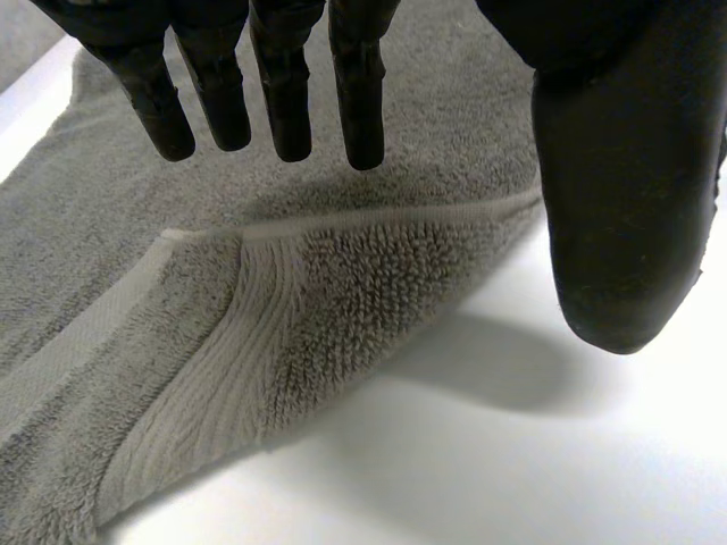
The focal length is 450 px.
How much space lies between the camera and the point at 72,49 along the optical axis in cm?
61.4

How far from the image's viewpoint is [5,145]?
1.500 feet

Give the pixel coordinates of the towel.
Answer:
(342, 295)

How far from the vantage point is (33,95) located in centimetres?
53.7

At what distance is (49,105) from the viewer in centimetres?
48.2

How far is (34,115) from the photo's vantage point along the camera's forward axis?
483 mm
